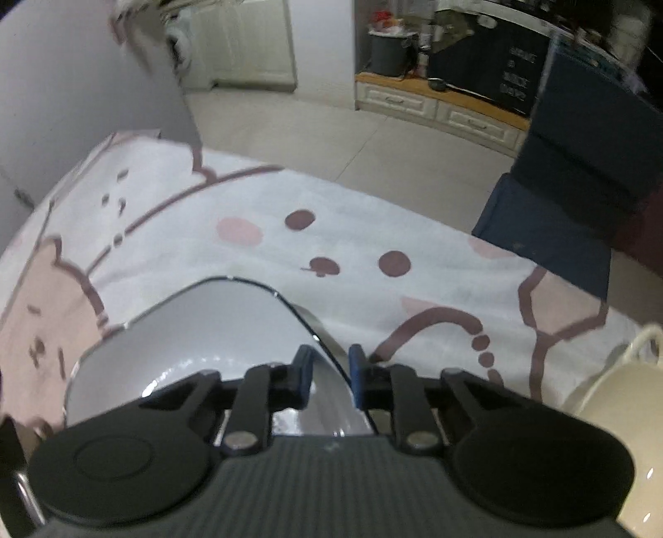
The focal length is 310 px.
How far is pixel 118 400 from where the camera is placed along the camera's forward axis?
0.534ft

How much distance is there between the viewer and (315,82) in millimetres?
1667

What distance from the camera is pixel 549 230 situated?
2.091ft

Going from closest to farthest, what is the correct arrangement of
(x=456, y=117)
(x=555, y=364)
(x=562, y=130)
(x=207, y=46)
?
1. (x=555, y=364)
2. (x=562, y=130)
3. (x=456, y=117)
4. (x=207, y=46)

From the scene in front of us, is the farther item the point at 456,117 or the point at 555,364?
the point at 456,117

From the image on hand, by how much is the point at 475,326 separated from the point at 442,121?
1681 mm

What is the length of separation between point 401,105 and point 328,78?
0.481 metres

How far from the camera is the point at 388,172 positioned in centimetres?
133.6

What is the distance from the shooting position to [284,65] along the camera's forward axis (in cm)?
166.1

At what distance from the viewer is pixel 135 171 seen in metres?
0.335

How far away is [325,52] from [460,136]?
936 millimetres

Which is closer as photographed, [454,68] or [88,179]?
[88,179]

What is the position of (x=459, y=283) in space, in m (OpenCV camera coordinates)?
(0.100, 0.002, 0.229)

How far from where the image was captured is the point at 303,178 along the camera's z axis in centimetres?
29.5

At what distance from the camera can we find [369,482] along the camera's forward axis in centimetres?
4.5

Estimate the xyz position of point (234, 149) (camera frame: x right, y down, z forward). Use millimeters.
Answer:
(-530, -710, 1502)

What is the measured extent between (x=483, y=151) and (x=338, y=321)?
160.6cm

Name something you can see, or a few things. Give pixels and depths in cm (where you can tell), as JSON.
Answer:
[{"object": "cream bowl", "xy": [613, 414]}, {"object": "dark blue chair", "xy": [580, 186], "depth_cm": 62.4}]
